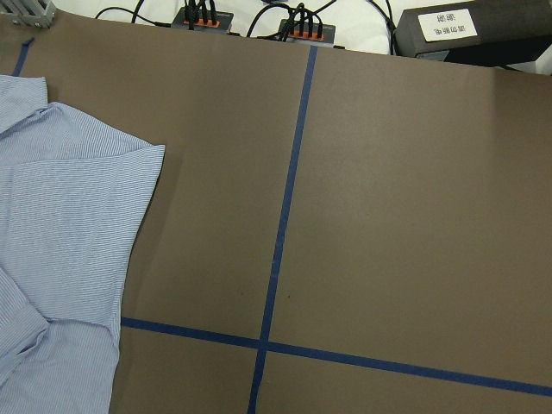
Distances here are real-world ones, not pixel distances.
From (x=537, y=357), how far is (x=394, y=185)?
9.74 inches

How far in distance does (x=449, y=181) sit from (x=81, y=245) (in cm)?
45.6

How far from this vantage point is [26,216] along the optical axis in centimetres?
49.1

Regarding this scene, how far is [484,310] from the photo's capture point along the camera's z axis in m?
0.454

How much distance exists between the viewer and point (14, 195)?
50.0cm

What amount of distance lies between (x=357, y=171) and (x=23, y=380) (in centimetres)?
45.4

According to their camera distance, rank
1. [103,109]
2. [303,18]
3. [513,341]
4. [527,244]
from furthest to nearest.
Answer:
[303,18], [103,109], [527,244], [513,341]

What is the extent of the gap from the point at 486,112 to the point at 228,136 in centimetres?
33.8

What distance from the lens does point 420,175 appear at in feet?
1.640

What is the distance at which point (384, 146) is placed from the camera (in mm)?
511

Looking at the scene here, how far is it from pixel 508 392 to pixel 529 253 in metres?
0.160

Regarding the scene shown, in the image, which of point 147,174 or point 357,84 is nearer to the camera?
point 147,174

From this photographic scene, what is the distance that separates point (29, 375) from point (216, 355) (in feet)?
0.683

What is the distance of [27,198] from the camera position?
49.8cm

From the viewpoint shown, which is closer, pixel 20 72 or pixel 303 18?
pixel 20 72

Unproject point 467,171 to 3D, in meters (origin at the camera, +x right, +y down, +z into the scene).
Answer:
(0.238, -0.043, 0.500)

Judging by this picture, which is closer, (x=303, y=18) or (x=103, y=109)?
(x=103, y=109)

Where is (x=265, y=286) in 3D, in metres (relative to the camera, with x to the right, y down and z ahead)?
(-0.014, 0.095, 0.465)

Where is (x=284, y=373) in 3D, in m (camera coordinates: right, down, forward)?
(0.008, 0.184, 0.439)

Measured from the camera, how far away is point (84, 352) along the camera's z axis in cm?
44.5

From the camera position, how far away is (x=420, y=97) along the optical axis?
0.529 metres

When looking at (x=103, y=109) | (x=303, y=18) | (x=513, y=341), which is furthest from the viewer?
(x=303, y=18)

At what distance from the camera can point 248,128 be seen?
0.521 metres
